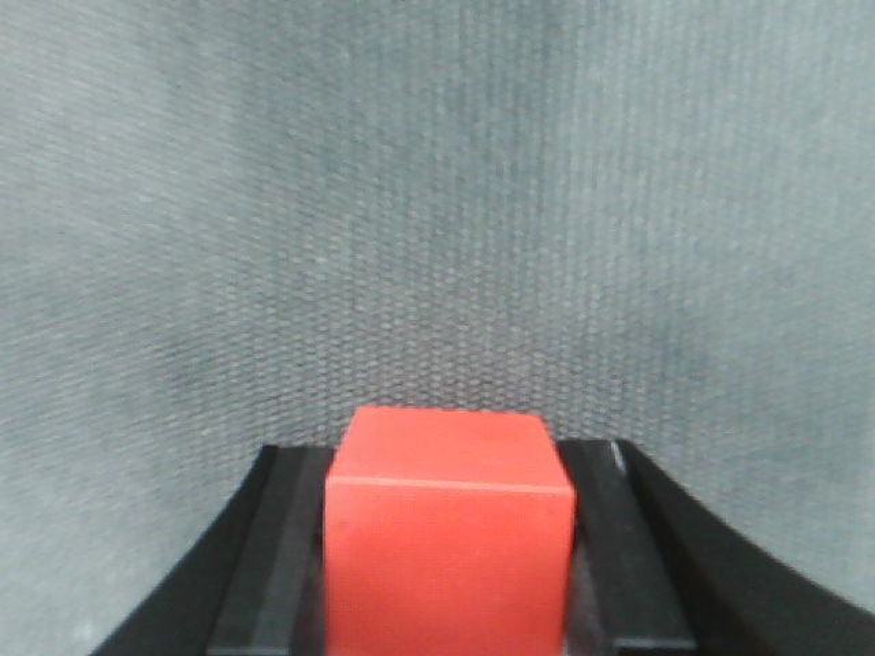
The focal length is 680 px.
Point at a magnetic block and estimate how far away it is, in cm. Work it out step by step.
Location: (451, 502)
Endpoints: (326, 531), (572, 531)
Size in pixels = 572 - 326 = 246 px
Real size ≈ 3.3 cm
Distance = focal length * real size / size in pixels = 680 * 3.3 / 246 = 9.1 cm
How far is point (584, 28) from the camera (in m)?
0.12
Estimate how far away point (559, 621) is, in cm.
9.3
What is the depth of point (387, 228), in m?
0.12
